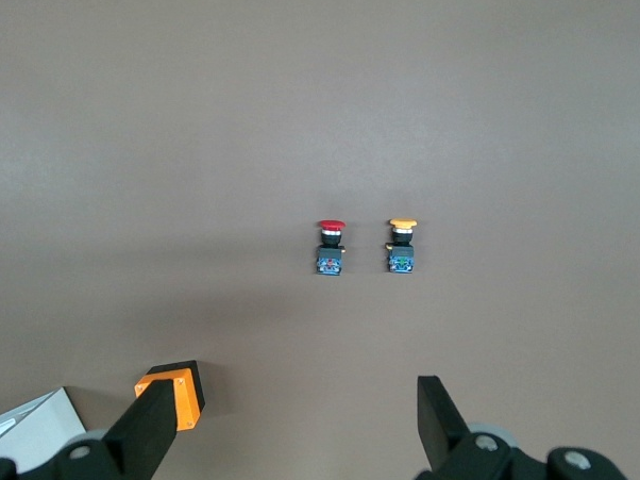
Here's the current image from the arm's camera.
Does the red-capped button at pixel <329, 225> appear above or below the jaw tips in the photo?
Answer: Above
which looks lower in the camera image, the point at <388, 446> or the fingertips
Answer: The point at <388, 446>
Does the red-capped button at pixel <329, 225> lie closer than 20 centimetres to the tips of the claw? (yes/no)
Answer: No
